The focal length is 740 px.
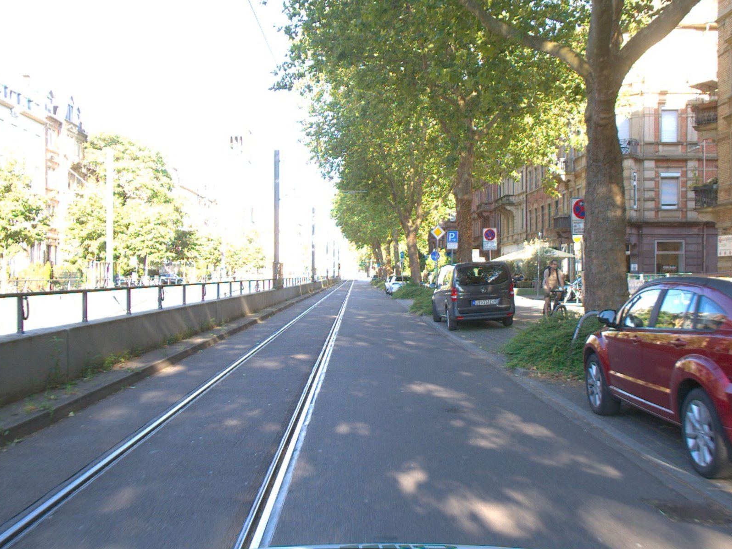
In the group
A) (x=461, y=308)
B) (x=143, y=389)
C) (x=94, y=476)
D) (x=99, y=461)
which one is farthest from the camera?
(x=461, y=308)

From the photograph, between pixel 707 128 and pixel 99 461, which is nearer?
pixel 99 461

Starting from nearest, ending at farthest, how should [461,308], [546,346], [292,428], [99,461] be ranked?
[99,461], [292,428], [546,346], [461,308]

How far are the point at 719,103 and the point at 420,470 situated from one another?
31594mm

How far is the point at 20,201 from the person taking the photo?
144 ft

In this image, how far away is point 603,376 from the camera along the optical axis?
8.59 m

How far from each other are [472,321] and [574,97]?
807 cm

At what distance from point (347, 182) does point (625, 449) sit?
4033cm

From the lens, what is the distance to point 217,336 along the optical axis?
1876cm

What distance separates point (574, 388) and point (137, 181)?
74039 millimetres

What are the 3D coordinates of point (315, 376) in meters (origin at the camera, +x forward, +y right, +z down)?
(12.41, -0.84, 1.63)

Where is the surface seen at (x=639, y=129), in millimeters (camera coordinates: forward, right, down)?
(46866, 17312, -8726)

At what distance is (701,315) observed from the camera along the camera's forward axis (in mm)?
6299

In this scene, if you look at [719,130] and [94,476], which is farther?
[719,130]

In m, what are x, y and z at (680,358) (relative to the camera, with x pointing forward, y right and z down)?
(6.45, 2.73, 0.70)

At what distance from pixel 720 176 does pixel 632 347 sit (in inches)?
1138

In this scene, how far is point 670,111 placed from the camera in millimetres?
46876

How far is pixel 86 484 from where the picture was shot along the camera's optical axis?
610 centimetres

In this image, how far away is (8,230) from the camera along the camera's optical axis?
42379 mm

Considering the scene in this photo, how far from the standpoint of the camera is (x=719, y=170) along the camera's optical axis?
32.9m

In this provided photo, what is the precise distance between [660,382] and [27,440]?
6084 millimetres

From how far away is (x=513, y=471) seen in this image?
6.41 meters

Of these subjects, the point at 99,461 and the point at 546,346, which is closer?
the point at 99,461
